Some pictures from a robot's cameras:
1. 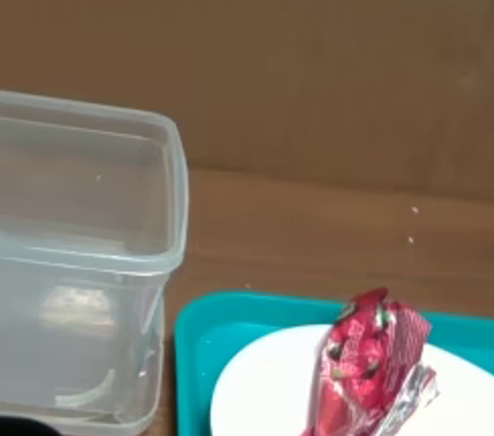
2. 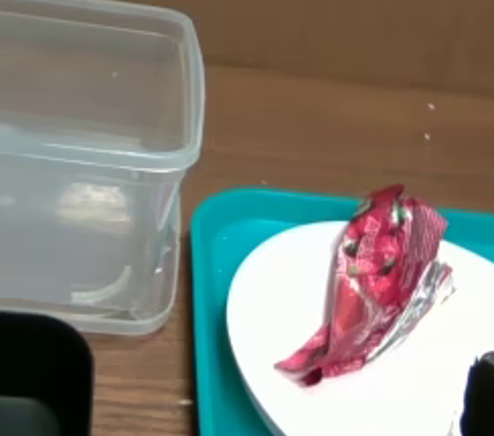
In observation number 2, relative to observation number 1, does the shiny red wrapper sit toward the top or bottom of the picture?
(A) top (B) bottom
A
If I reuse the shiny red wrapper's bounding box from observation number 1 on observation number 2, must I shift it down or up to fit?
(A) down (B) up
B
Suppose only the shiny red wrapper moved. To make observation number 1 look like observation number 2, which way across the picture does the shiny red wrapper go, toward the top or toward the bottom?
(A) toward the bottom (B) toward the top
B
